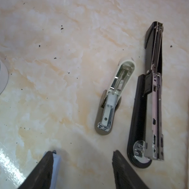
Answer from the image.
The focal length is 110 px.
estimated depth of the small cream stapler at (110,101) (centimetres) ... 17.3
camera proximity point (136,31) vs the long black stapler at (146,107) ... long black stapler at (146,107)
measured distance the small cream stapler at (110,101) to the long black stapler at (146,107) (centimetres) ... 6.5
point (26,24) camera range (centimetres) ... 22.0
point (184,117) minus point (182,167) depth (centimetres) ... 3.6
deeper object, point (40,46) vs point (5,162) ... point (40,46)
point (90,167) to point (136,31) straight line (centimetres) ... 29.7
